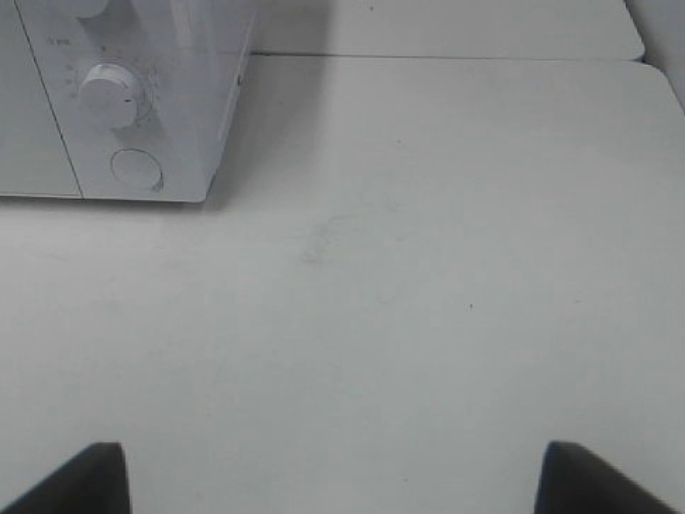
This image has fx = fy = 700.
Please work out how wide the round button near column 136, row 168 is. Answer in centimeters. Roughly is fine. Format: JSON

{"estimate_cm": 4}

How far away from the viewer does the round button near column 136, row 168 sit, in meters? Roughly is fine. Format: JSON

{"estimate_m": 0.50}

